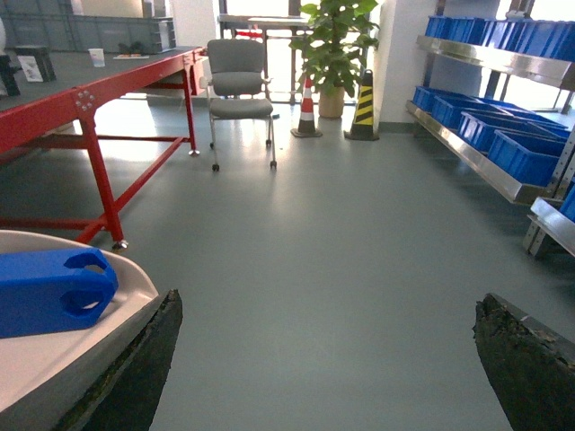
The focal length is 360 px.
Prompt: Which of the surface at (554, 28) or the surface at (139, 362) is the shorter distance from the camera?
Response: the surface at (139, 362)

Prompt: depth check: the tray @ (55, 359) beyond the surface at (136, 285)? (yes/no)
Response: no

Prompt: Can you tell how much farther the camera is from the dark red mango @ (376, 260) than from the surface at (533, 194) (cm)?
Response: not in frame

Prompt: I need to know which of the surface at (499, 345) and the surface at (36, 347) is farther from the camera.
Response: the surface at (36, 347)

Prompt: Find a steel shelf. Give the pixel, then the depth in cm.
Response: (467, 152), 234.0cm

